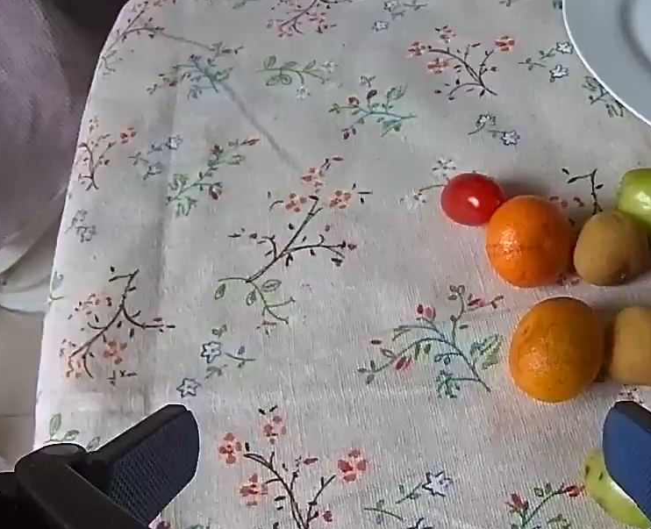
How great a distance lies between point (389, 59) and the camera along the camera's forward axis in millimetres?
321

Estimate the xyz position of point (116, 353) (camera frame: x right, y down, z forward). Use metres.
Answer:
(-0.088, 0.037, 0.263)

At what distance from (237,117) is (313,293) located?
0.117 m

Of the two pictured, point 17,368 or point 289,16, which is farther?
point 17,368

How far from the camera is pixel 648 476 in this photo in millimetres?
107

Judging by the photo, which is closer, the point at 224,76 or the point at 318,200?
the point at 318,200

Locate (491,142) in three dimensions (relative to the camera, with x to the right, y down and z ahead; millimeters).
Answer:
(72, -53, 275)

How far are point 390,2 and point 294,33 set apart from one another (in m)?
0.057

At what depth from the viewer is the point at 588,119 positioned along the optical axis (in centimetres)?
26.7

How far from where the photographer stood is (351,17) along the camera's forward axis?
349mm

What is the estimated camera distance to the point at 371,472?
0.213m

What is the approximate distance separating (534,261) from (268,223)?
118mm

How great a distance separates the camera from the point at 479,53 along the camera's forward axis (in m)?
0.307

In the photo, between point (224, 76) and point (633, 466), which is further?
point (224, 76)

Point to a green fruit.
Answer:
[611,495]

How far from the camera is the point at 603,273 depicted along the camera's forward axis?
0.215 meters

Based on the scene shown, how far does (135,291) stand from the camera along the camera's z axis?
0.914 feet

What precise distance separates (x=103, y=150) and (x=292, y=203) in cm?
12.1
